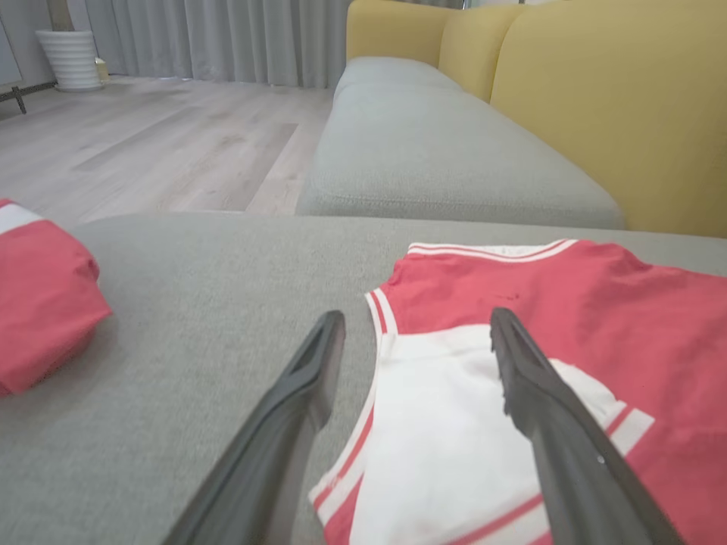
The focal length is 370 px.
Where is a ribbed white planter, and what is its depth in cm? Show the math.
Location: (70, 46)
Edge pixels: (50, 63), (94, 54)
Size in the image = √((94 - 50)² + (63 - 54)²) = 45 px
Actual size ≈ 28.6 cm
Distance from the camera = focal length × actual size / size in the image = 370 × 28.6 / 45 = 235.2 cm
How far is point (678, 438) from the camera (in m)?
0.182
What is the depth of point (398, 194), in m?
0.565
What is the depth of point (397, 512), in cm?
15.5
